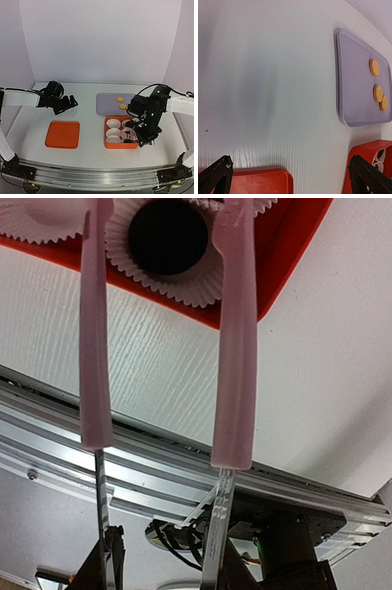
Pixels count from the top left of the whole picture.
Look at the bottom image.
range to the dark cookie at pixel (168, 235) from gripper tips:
15.1 centimetres
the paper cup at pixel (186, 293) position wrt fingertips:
right by 1.5 centimetres; up by 7.2 centimetres; forward by 10.1 centimetres
